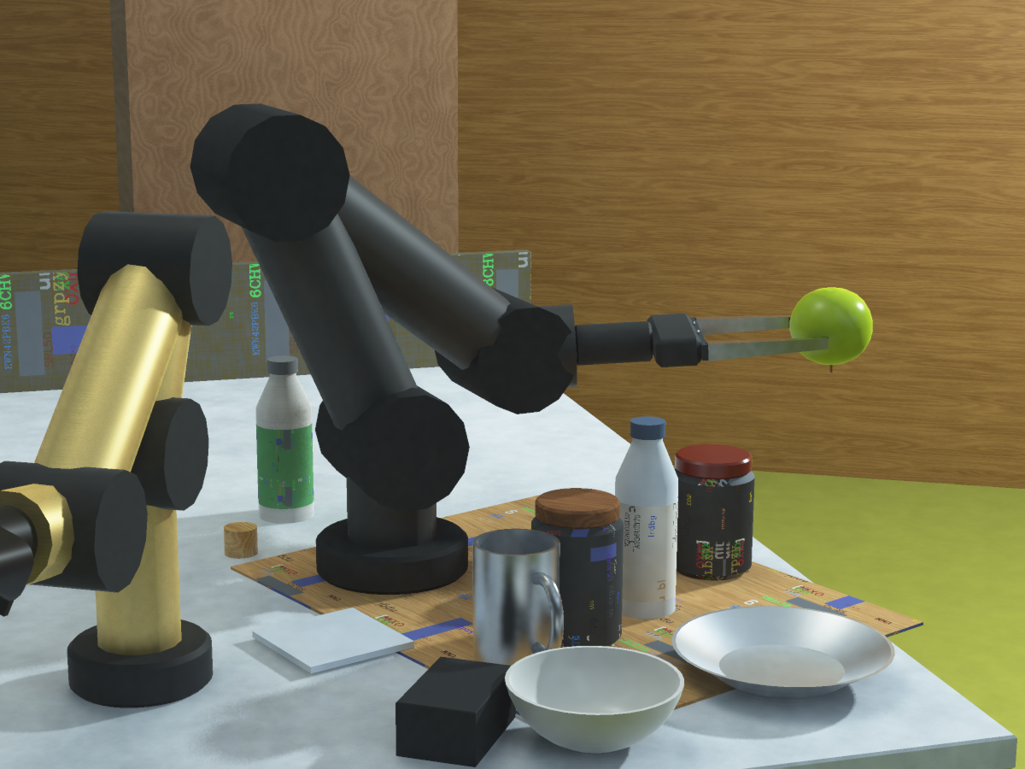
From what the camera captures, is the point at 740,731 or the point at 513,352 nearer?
the point at 740,731

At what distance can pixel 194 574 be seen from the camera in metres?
1.727

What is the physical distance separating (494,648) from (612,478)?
58.3cm

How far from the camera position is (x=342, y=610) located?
161.3cm

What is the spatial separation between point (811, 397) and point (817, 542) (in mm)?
543

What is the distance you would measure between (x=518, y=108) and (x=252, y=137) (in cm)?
284.1

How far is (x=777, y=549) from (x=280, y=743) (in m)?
2.563

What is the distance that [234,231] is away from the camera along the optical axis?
280.8cm

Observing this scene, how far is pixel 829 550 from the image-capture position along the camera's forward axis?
12.546 feet

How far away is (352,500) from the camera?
5.557ft

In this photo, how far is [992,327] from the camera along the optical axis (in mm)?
4192

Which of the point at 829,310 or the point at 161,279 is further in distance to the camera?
the point at 829,310

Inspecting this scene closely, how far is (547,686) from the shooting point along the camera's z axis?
4.619 ft

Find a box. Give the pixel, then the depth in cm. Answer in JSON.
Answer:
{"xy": [453, 712], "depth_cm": 132.3}

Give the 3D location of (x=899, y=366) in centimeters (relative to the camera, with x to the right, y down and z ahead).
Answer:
(88.0, -4.0, 426.0)

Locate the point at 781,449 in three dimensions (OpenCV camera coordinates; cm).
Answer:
(62.8, 15.2, 436.7)

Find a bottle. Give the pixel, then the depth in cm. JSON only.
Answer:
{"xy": [284, 446], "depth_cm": 185.9}

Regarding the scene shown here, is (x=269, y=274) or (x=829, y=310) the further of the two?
(x=829, y=310)

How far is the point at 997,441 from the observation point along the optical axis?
424.7 cm
